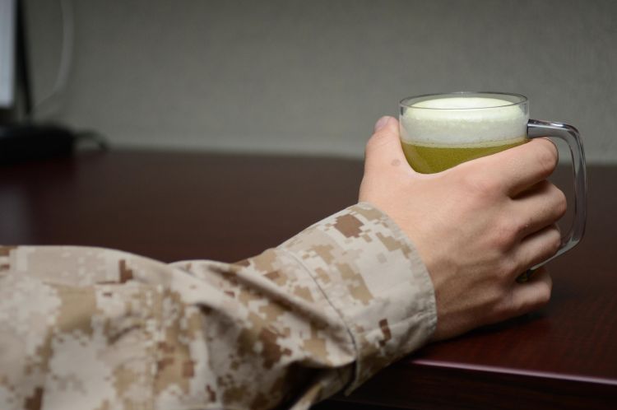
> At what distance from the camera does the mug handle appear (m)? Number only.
0.760
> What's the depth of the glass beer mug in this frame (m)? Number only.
0.721
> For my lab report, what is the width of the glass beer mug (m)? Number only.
0.121
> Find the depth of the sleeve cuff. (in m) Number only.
0.699
